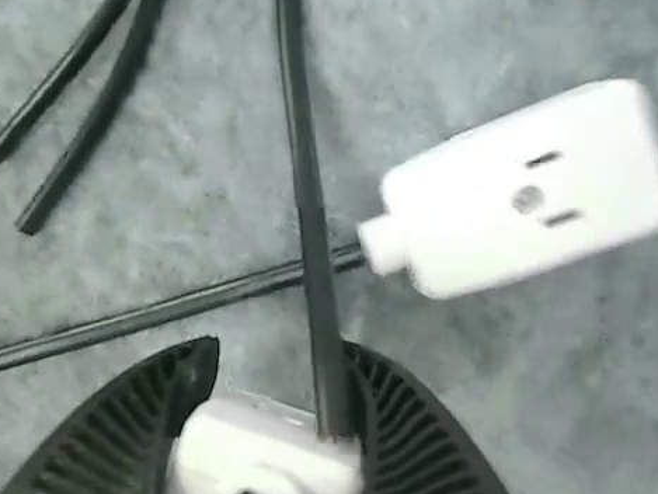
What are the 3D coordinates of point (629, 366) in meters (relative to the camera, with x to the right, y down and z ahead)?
(0.075, 0.030, 0.166)

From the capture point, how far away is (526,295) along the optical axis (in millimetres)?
162

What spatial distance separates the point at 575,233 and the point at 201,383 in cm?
8.0

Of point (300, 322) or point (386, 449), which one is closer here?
point (386, 449)

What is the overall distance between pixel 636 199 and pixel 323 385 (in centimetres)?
7.4

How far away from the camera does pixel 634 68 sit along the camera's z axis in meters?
0.15

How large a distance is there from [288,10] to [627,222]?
8.5cm

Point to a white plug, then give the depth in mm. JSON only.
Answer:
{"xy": [267, 470], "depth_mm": 92}

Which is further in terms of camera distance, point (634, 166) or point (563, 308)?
point (563, 308)

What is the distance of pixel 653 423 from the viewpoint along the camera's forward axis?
0.17 m

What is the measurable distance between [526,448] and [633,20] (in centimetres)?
10.6

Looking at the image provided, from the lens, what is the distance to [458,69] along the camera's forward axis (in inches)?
5.98

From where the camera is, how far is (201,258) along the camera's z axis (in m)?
0.16

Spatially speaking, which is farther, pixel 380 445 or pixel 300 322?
pixel 300 322

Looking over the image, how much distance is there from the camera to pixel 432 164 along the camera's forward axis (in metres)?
0.14

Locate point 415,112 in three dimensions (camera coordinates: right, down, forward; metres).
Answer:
(0.021, -0.032, 0.153)

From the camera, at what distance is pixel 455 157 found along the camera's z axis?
13.4 centimetres

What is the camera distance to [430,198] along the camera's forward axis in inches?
5.25
